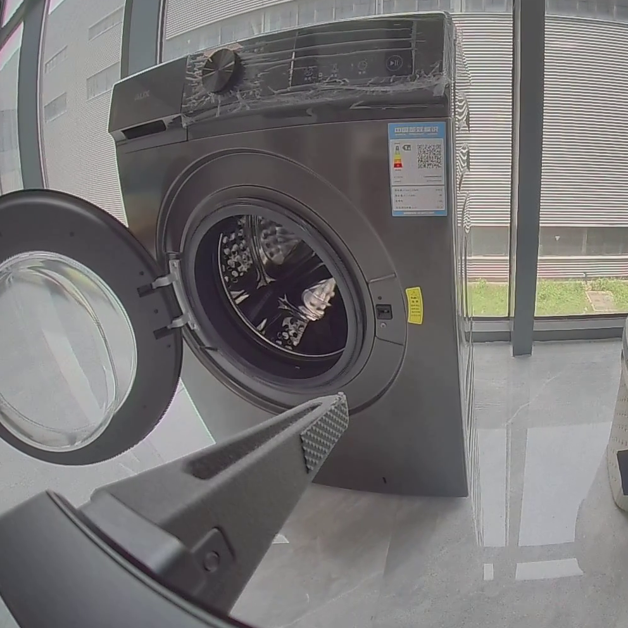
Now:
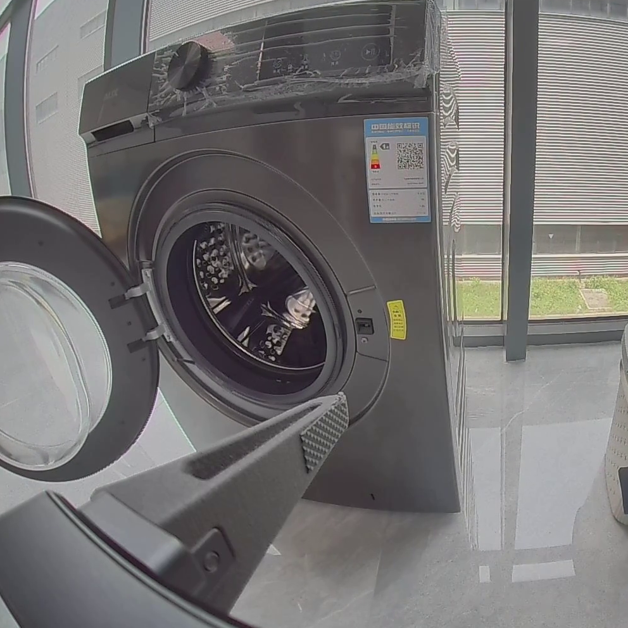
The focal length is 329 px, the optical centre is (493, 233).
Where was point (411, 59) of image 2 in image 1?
[430, 70]
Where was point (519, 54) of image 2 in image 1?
[526, 56]
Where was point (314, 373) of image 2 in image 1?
[334, 358]
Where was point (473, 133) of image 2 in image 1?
[482, 135]
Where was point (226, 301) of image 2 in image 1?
[245, 294]
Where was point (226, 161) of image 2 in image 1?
[258, 159]
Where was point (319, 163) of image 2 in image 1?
[346, 161]
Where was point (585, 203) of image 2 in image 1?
[590, 203]
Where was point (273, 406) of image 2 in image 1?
[292, 391]
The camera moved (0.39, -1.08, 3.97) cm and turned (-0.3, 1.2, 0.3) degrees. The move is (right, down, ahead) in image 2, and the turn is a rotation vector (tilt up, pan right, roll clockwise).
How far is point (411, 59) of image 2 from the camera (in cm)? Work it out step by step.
Same point in image 1: (430, 70)
Lens distortion: too large to triangulate
Depth by eye ≈ 29.4 cm
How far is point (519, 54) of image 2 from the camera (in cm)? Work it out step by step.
Same point in image 1: (526, 56)
Lens distortion: too large to triangulate
Depth by eye ≈ 77.3 cm
